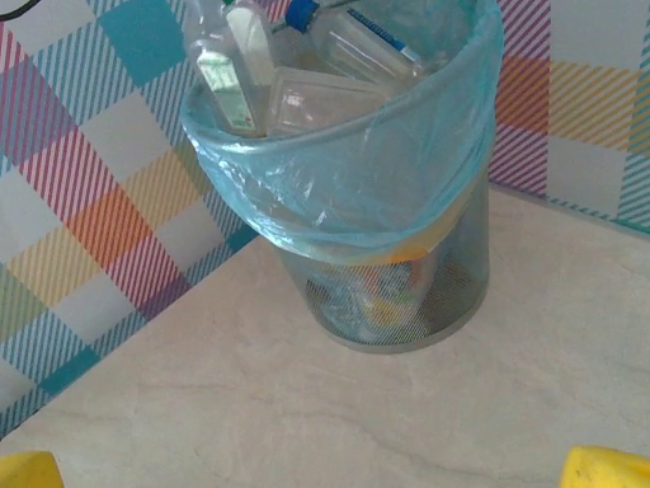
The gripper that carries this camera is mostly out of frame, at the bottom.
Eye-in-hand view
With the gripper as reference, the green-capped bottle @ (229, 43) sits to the left.
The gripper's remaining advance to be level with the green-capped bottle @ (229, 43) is 364 mm.
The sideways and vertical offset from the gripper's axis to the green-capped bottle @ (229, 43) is 60 mm left and 72 mm up.
